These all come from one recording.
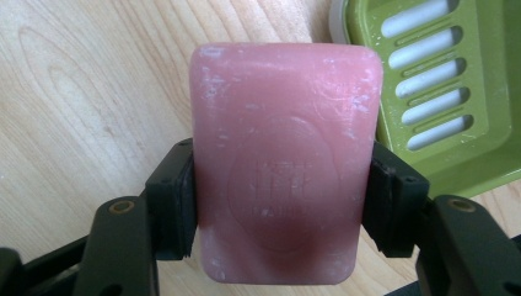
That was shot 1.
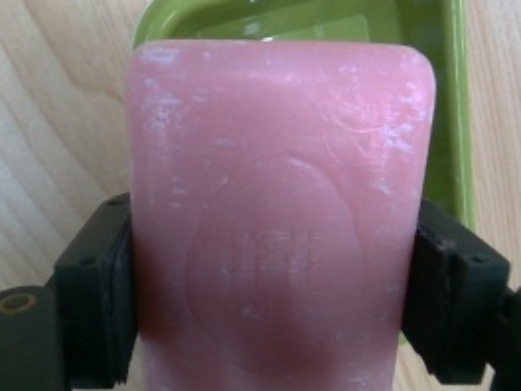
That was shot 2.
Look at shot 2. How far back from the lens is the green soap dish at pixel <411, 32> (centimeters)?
13.8
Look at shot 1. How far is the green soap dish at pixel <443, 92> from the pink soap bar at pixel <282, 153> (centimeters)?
13.5
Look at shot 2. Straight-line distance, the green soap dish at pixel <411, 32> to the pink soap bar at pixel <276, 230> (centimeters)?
9.5
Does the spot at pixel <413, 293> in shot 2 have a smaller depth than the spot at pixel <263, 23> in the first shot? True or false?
true
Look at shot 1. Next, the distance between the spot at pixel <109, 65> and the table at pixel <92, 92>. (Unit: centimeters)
1.9
